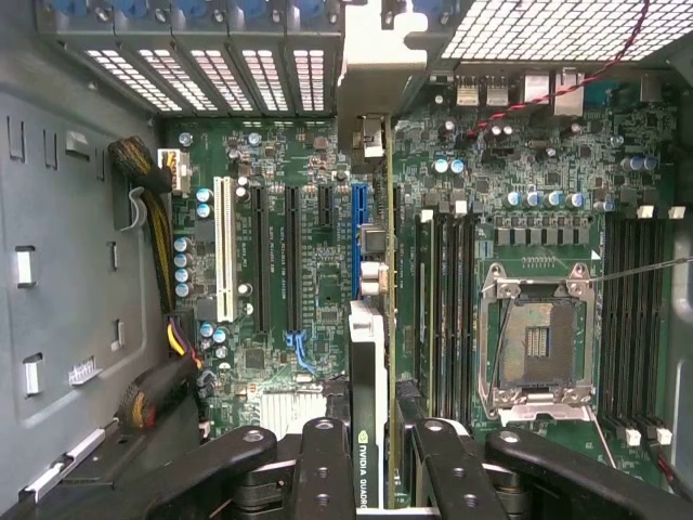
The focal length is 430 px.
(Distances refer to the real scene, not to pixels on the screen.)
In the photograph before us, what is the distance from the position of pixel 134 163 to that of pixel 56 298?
0.068 meters

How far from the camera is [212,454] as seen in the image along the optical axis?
9.2 centimetres

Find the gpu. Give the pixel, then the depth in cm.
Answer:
(368,359), 13.6 cm

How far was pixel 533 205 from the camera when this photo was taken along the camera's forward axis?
0.260 meters

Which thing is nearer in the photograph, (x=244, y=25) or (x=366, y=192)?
(x=244, y=25)

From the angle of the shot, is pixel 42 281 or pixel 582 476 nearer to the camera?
pixel 582 476

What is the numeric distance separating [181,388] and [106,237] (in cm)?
9.5

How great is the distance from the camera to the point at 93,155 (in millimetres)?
188

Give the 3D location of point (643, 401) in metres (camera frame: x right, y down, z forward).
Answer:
(0.198, 0.090, 0.279)

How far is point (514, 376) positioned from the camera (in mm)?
274

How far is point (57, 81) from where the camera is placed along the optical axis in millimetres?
163

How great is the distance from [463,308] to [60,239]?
21.7cm

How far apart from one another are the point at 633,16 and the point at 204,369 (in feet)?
0.947

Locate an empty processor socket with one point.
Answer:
(538, 341)

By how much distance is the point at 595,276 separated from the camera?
0.274m

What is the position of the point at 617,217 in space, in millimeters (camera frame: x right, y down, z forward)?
(167, -30, 259)

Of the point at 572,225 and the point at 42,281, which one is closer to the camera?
the point at 42,281

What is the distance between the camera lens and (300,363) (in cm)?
25.2

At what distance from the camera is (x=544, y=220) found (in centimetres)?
26.9
